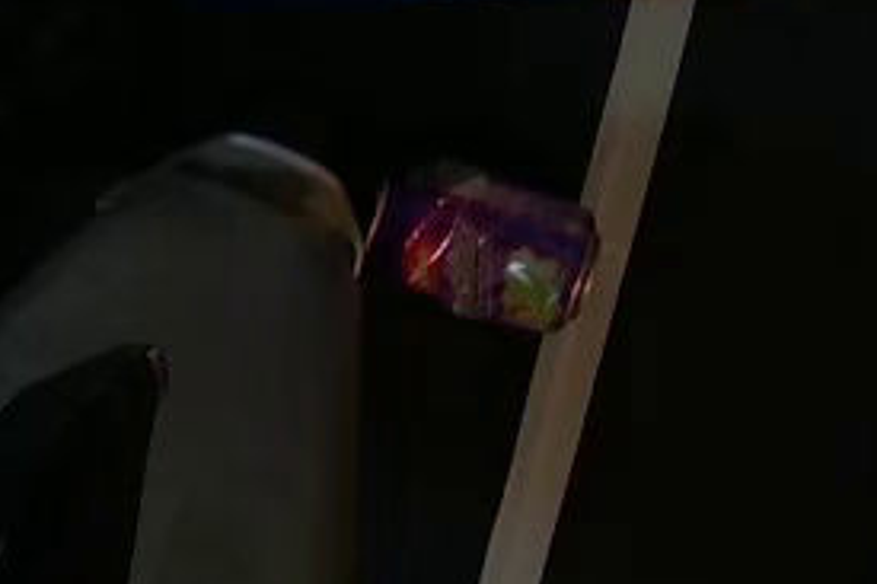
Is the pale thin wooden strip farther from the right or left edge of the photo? left
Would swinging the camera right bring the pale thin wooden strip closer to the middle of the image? yes
